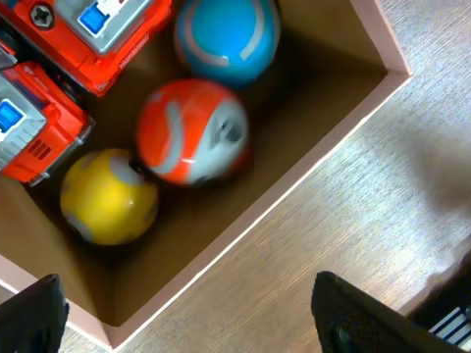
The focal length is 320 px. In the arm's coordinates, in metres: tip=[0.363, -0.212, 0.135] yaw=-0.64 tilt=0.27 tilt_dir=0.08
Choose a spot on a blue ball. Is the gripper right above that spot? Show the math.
Blue ball: pixel (227, 35)
Going straight down, the gripper lands at: (156, 187)
Gap right in the picture ≈ 0.037 m
Gap up in the picture ≈ 0.084 m
Picture right, in the arm's axes = (cos(yaw), sin(yaw)) = (cos(-0.64), sin(-0.64)) = (0.802, -0.597)
Picture up, in the arm's axes = (-sin(yaw), cos(yaw)) = (0.597, 0.802)
Move = gap right * picture right + gap up * picture up = 0.037 * (0.802, -0.597) + 0.084 * (0.597, 0.802) = (0.080, 0.045) m
New position = tip + move = (0.363, -0.212) + (0.080, 0.045) = (0.443, -0.167) m
Length of the move = sqrt(0.080^2 + 0.045^2) = 0.092 m
Lined up (within 0.02 m)? 0.092 >= 0.02, so no
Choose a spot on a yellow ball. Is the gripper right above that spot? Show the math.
Yellow ball: pixel (109, 206)
Going straight down, the gripper lands at: (156, 187)
Gap right in the picture ≈ -0.027 m
Gap up in the picture ≈ -0.006 m
Picture right, in the arm's axes = (cos(yaw), sin(yaw)) = (cos(-0.64), sin(-0.64)) = (0.802, -0.597)
Picture up, in the arm's axes = (-sin(yaw), cos(yaw)) = (0.597, 0.802)
Move = gap right * picture right + gap up * picture up = -0.027 * (0.802, -0.597) + (-0.006) * (0.597, 0.802) = (-0.025, 0.011) m
New position = tip + move = (0.363, -0.212) + (-0.025, 0.011) = (0.338, -0.201) m
Length of the move = sqrt((-0.025)^2 + 0.011^2) = 0.027 m
Lined up (within 0.02 m)? 0.027 >= 0.02, so no
